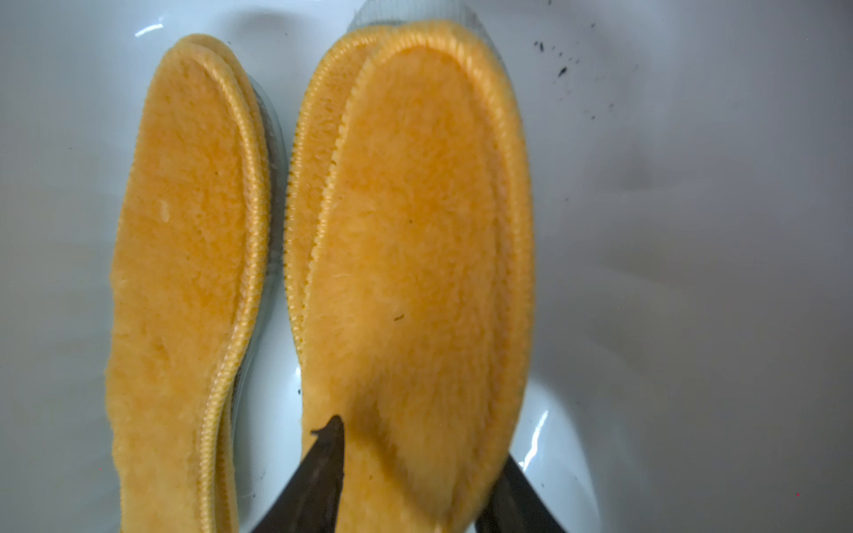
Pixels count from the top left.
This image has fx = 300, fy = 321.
How far from the tips of my gripper is the yellow insoles near 406,230 (centimeters)?
I'd put it at 6.1 cm.
